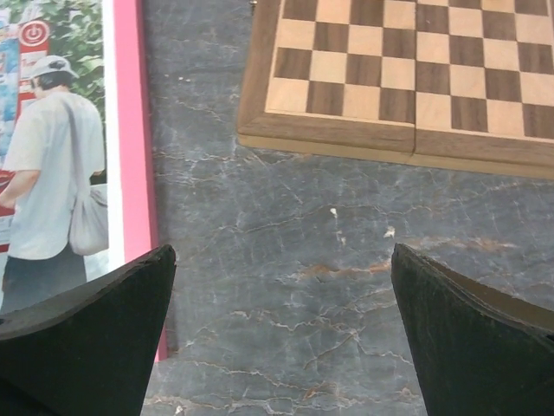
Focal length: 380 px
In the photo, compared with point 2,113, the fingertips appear lower.
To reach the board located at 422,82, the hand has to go right.
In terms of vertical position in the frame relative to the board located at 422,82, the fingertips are further down.
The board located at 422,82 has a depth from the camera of 309 mm.
